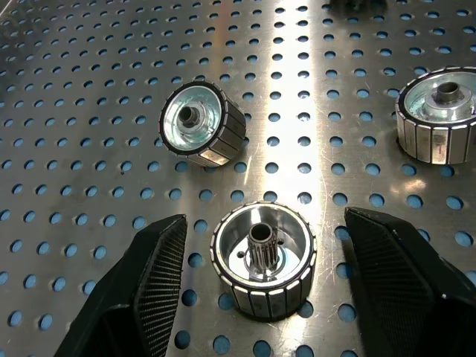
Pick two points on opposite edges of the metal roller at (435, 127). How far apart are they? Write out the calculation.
Real size ≈ 4.0 cm
Edge pixels: (435, 71), (435, 163)
Size in the image = 163 − 71 = 92 px
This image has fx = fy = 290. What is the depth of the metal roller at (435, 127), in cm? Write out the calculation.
Distance from the camera = focal length × real size / size in the image = 290 × 4.0 / 92 = 12.6 cm
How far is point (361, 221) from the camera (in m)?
0.100
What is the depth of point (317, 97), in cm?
15.5
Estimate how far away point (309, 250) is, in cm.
9.7
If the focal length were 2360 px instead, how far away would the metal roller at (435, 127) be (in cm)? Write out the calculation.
Distance from the camera = focal length × real size / size in the image = 2360 × 4.0 / 92 = 102.6 cm
